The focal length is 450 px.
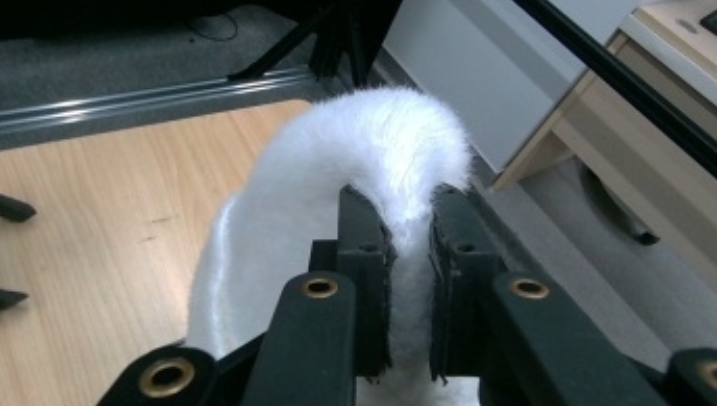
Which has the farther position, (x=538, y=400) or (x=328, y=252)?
(x=328, y=252)

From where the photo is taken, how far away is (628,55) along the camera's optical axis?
1.161m

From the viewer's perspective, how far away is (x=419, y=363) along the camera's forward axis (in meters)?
0.095

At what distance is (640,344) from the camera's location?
1.430 m

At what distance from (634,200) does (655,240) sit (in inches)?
23.14

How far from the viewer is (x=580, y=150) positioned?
136.4cm

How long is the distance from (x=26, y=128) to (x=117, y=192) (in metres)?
0.886

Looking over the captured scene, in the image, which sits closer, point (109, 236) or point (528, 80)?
point (109, 236)

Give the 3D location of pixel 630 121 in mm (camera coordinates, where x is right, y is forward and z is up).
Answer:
(739, 1218, 221)

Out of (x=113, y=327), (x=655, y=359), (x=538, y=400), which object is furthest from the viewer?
(x=655, y=359)

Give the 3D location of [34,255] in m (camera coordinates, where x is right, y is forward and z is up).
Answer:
(-0.328, 0.457, -0.053)

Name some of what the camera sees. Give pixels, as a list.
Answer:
- white beanie (376,146)

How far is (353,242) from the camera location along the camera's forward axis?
0.084 metres

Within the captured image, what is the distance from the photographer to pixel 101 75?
4.569ft

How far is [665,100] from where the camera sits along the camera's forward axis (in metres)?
0.865

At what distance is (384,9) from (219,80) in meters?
0.601

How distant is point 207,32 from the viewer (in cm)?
167.6

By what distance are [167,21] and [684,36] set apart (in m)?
1.613
